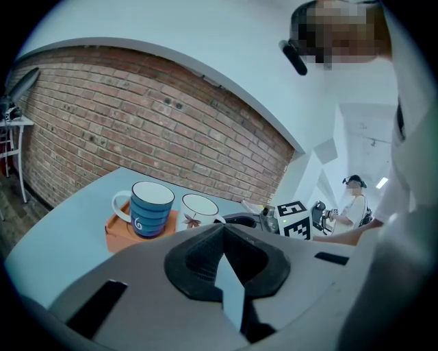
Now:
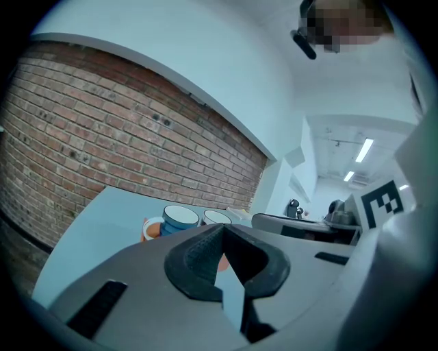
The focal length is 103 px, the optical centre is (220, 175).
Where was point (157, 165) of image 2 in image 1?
[168, 149]
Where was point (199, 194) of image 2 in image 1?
[211, 182]
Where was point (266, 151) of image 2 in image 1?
[293, 140]
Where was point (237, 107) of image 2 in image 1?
[255, 87]
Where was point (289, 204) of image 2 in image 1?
[314, 206]
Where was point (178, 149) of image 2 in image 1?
[191, 132]
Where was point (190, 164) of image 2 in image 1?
[203, 150]
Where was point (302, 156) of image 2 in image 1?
[335, 151]
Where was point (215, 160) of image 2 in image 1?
[231, 147]
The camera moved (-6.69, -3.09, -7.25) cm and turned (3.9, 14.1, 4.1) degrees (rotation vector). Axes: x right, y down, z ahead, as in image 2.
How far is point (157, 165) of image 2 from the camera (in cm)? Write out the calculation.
Match in image 1: (168, 149)
Lens distortion: too large to triangulate
Estimated depth ≈ 52.3 cm
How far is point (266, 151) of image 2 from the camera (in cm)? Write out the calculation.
Match in image 1: (293, 140)
Lens distortion: too large to triangulate
Estimated depth ≈ 92.4 cm
